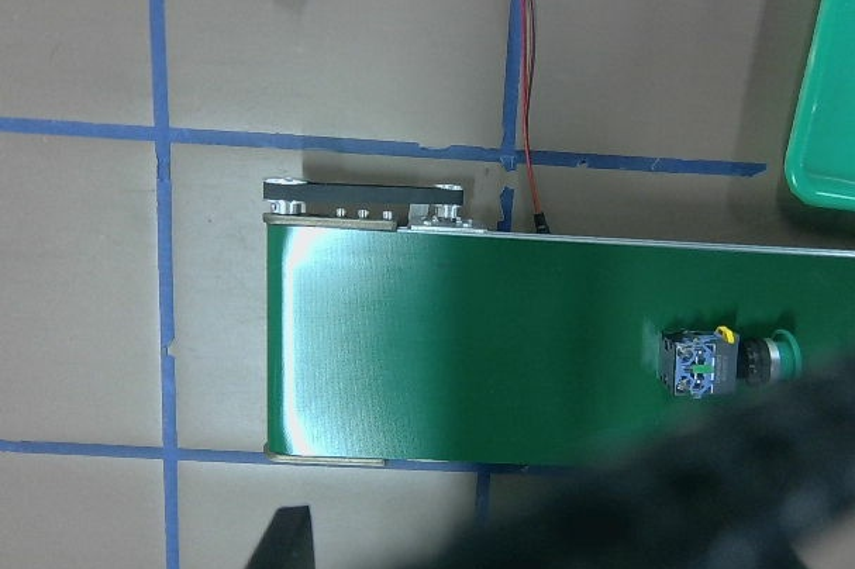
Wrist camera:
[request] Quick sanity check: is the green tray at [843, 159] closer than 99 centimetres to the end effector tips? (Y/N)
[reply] Y.
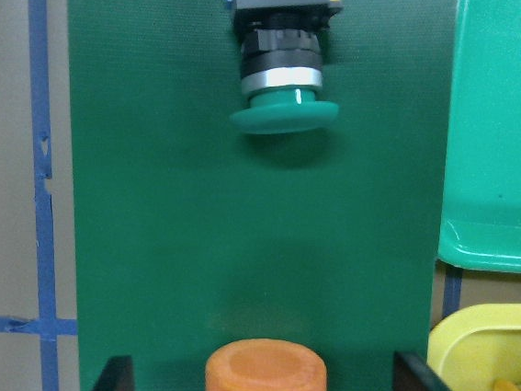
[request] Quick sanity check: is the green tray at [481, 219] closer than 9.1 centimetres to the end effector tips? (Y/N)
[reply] N.
